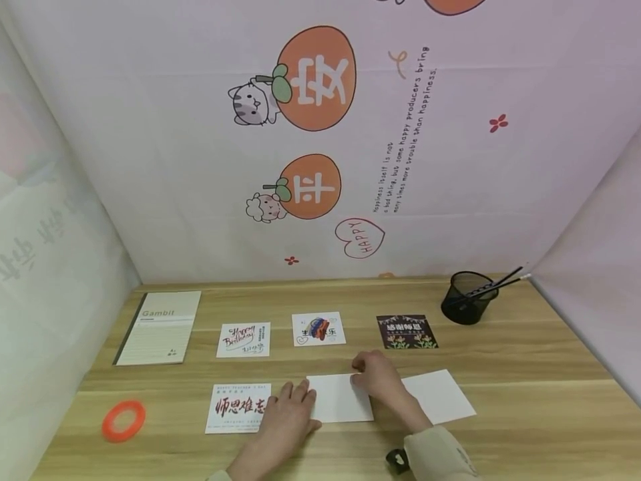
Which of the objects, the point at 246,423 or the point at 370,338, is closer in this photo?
the point at 246,423

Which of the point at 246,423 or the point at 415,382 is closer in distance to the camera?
the point at 246,423

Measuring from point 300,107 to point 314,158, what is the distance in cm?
10.5

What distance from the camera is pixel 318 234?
726 mm

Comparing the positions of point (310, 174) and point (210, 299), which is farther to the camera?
point (210, 299)

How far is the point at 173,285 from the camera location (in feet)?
2.640

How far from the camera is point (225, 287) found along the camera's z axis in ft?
2.637

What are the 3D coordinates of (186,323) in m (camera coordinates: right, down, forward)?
(-0.307, 0.212, 0.702)

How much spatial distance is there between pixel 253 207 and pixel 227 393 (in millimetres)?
401

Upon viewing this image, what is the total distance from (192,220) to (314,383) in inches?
17.44

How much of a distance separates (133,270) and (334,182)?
22.09 inches

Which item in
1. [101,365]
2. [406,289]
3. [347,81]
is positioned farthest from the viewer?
[406,289]

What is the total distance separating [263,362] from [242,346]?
62mm

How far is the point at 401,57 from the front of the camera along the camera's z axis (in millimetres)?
480

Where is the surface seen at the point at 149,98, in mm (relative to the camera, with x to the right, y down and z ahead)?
(-270, -250, 476)

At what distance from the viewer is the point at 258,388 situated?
1.933ft

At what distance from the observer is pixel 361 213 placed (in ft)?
2.260

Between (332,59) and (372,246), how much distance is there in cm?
43.6

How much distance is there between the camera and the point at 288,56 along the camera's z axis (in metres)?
0.467

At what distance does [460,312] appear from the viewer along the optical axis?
755 millimetres

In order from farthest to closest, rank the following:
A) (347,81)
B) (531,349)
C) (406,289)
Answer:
(406,289)
(531,349)
(347,81)

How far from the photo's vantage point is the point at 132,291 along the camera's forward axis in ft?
2.561

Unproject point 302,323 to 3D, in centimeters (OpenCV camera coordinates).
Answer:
(-4.0, 20.7, 71.5)
